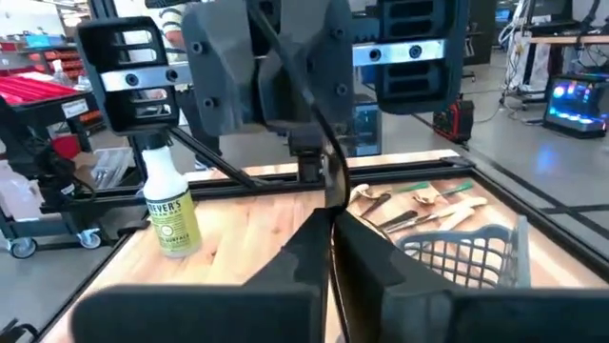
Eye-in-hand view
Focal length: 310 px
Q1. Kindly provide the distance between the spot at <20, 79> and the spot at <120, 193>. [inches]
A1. 61.2 in

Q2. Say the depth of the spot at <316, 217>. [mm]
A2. 96 mm

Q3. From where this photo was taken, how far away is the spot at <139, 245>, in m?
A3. 0.562 m

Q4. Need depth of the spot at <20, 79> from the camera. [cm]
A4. 168.6 cm

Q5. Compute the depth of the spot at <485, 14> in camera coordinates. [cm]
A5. 470.4 cm

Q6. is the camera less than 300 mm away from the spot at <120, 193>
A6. no

